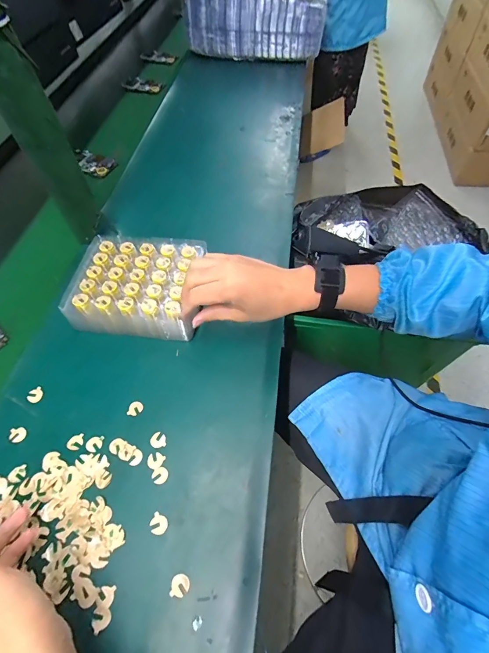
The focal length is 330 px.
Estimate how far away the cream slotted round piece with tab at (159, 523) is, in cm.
34.4
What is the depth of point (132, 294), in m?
0.448
